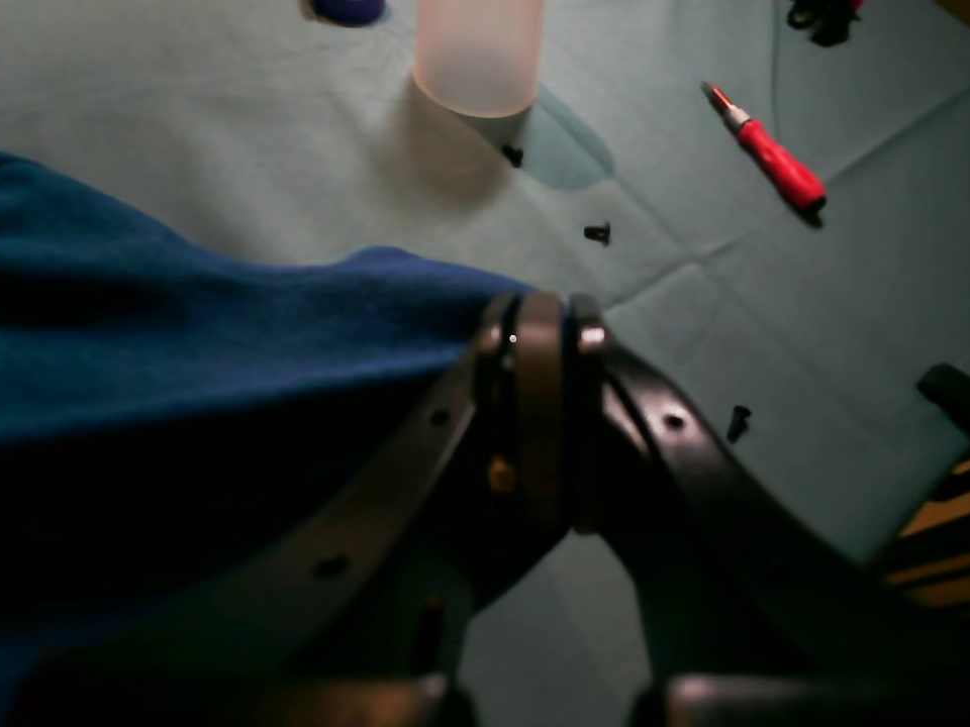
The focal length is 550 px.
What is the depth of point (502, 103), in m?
0.35
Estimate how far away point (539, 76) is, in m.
0.39
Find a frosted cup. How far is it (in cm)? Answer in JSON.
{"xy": [477, 33], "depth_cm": 31.8}
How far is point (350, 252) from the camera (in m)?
0.27
